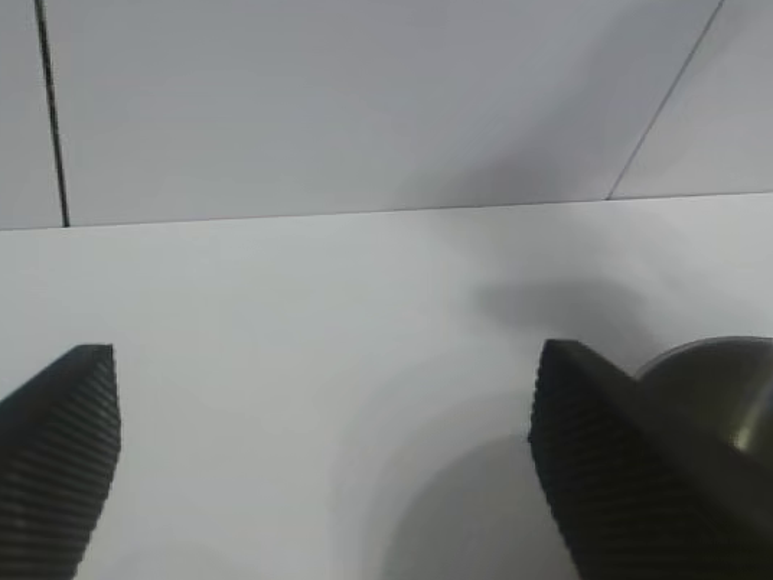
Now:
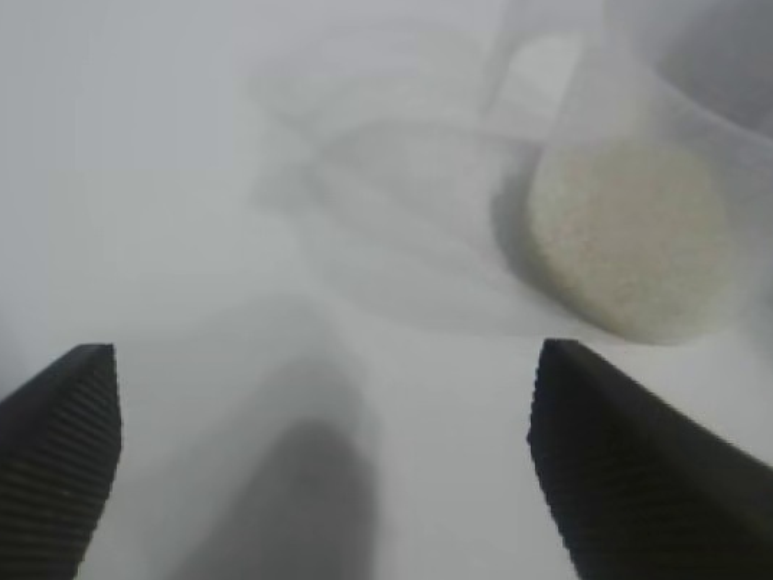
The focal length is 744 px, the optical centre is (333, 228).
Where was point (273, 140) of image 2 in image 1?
out of view
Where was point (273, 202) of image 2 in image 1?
out of view
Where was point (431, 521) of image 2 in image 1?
out of view
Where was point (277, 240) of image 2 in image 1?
out of view
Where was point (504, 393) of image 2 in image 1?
out of view
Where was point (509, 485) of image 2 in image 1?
out of view
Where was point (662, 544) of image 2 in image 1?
on the gripper
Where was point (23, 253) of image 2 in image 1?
out of view
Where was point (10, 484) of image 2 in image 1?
on the gripper
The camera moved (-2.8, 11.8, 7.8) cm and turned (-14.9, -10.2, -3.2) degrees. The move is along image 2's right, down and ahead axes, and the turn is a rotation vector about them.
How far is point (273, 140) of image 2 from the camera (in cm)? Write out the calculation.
Same point in image 1: out of view, so can't triangulate
Depth by eye ~ 24.1 cm
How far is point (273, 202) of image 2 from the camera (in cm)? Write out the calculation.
Same point in image 1: out of view, so can't triangulate
Depth by eye ~ 22.4 cm
